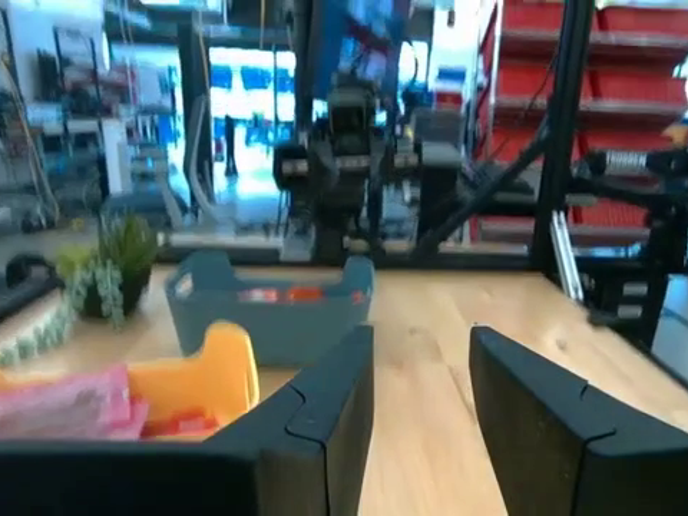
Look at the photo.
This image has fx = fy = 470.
(1) Along the approach vector, what's the offset from the TCP to the pale pink packet @ (72, 407) (centimeters)?
Solution: 16.5 cm
(2) From the wrist cam's point of view, where is the pale pink packet @ (72, 407) relative to the gripper's aim, horizontally and vertically (centimeters)?
Solution: Left: 22.9 cm, then down: 14.6 cm
